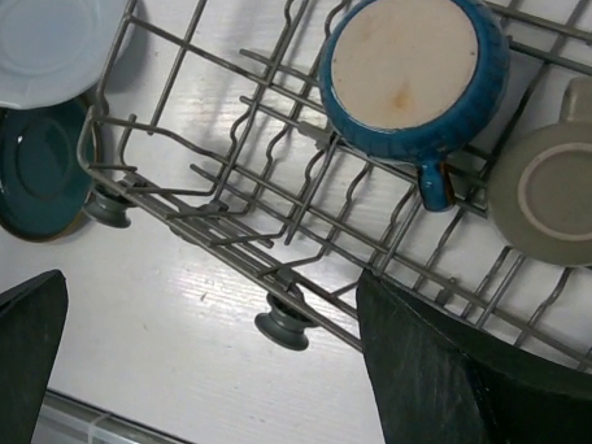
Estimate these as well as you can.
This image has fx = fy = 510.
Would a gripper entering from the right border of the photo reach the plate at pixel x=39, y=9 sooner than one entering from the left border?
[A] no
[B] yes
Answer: A
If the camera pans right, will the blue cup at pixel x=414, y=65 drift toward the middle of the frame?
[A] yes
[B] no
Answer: A
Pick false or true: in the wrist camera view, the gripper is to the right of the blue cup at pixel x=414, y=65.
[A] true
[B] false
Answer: B
